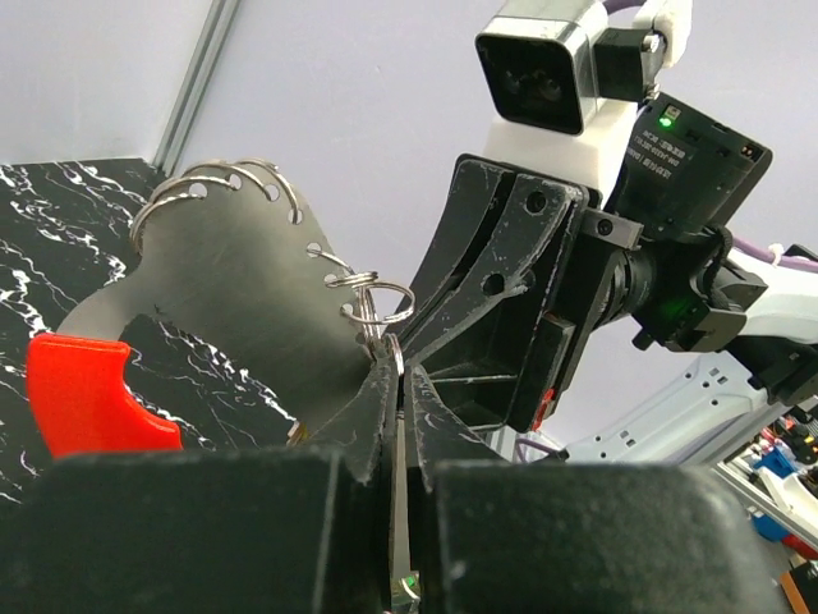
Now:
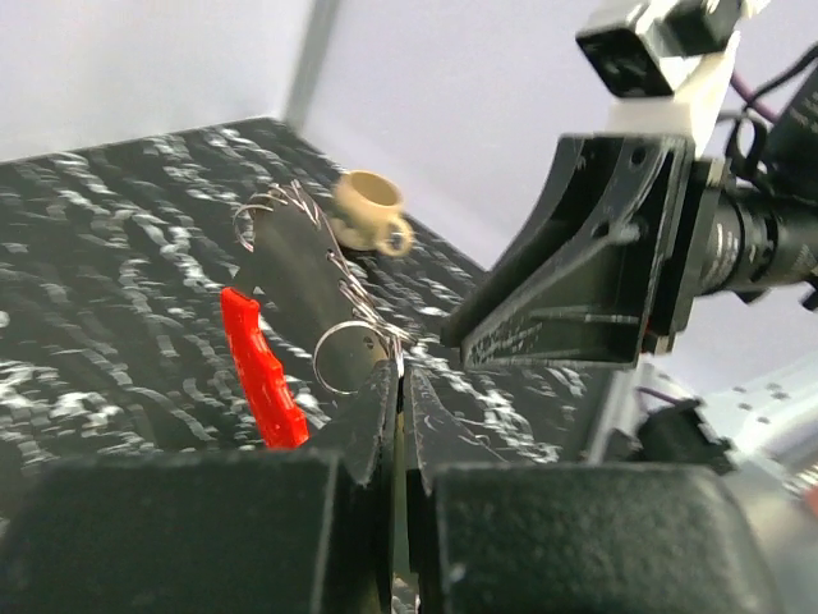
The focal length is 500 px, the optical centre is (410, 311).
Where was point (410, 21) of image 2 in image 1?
[297, 81]
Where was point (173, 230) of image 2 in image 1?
[9, 274]
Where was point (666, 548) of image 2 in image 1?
on the gripper
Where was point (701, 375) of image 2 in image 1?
[565, 428]
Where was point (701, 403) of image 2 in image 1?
[566, 454]
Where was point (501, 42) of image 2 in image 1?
[385, 112]
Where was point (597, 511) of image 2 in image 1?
on the gripper
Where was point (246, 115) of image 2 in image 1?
[111, 154]
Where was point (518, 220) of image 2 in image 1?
[398, 279]
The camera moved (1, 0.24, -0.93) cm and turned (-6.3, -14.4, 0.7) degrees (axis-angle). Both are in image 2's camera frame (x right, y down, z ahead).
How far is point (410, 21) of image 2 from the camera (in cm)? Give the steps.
Match in image 1: (297, 81)
Lens distortion: small
With the camera's turn undone = (297, 81) rotated by (6.3, 14.4, -0.7) degrees = (419, 18)
Shift in x = 419 - 410 = 9 px, too small to triangulate
Depth by eye ≈ 76.6 cm
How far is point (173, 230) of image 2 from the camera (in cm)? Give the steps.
Match in image 1: (9, 274)
Lens distortion: small
With the camera's turn undone = (9, 274) rotated by (6.3, 14.4, -0.7) degrees = (180, 231)
Shift in x = 180 - 173 = 7 px, too small to triangulate
Depth by eye ≈ 59.6 cm
